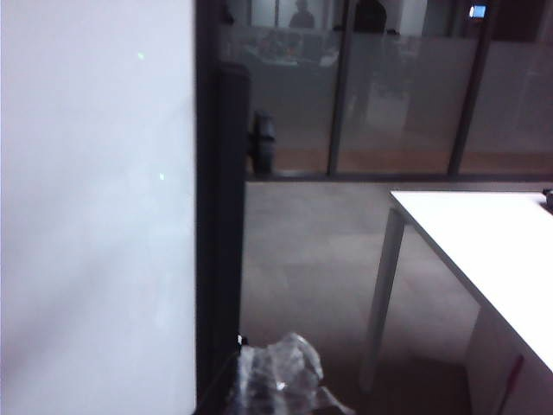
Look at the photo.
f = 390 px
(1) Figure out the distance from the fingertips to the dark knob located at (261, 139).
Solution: ~7.5 in
